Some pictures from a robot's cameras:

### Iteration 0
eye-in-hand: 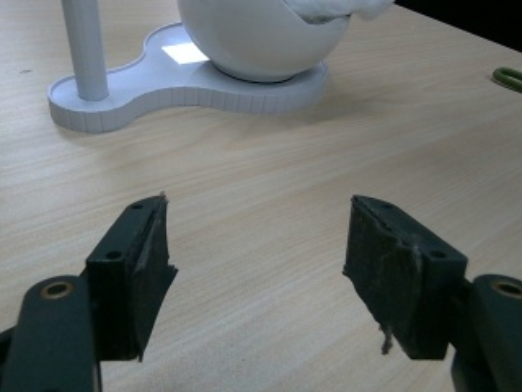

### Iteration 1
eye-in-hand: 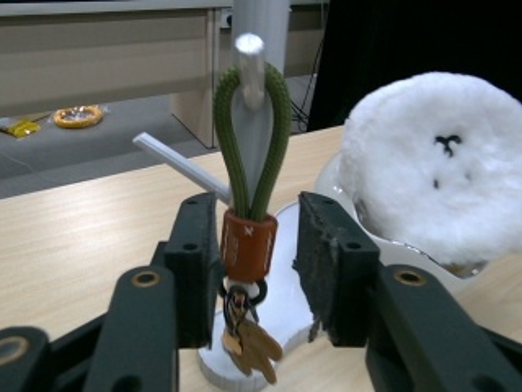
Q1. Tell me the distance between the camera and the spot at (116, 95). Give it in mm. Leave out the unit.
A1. 1495

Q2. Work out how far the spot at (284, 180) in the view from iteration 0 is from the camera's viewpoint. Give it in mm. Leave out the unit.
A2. 223

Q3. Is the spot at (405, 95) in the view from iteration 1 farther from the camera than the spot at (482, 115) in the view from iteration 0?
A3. Nope

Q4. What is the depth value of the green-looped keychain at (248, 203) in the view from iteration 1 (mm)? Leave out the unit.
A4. 155

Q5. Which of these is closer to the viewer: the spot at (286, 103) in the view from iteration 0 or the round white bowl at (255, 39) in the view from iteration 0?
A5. round white bowl at (255, 39) in the view from iteration 0

